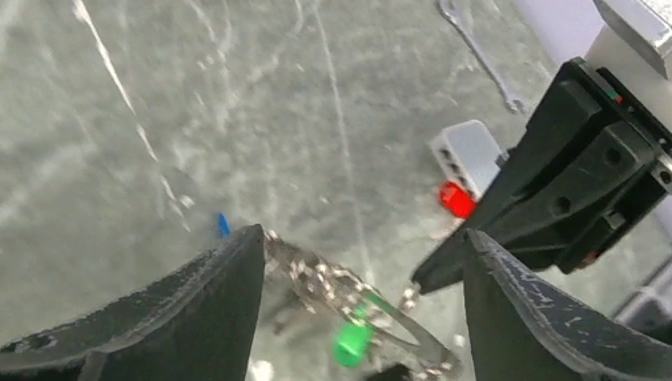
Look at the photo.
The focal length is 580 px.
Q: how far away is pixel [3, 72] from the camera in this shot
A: 0.381 m
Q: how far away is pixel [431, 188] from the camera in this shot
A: 0.537 m
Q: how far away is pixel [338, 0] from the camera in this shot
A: 0.592 m
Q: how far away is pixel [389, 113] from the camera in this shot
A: 0.554 m
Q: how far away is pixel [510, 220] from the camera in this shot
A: 0.266 m
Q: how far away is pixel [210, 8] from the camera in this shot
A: 0.497 m
